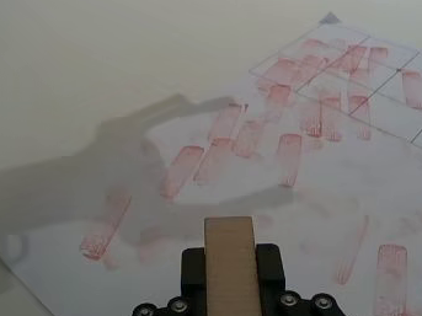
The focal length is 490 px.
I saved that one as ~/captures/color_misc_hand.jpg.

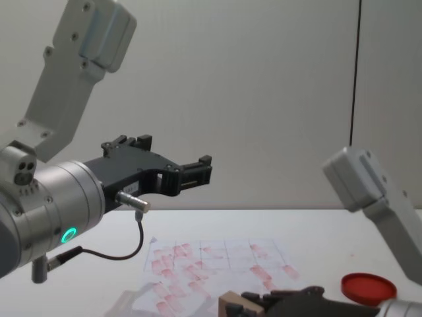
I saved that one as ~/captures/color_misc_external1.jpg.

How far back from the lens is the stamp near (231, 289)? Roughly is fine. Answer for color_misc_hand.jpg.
around 0.16 metres
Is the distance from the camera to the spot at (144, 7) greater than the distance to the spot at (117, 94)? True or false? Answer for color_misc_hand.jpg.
true
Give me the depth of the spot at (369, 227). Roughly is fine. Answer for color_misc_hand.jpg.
around 0.22 metres
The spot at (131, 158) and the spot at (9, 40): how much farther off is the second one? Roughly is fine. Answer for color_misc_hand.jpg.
around 0.11 metres
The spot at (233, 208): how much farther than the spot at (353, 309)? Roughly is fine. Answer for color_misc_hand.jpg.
around 0.04 metres
